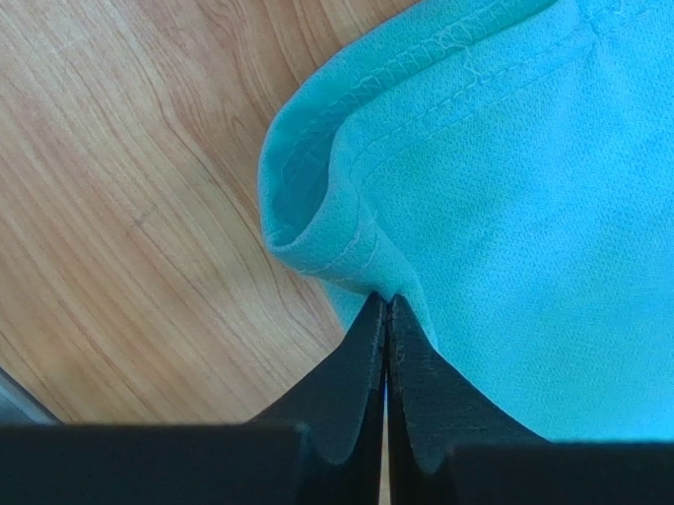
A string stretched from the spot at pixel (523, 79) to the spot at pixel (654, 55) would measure 35 mm.
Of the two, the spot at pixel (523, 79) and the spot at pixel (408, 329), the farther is the spot at pixel (523, 79).
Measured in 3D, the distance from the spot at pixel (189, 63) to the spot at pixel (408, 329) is 76 mm.
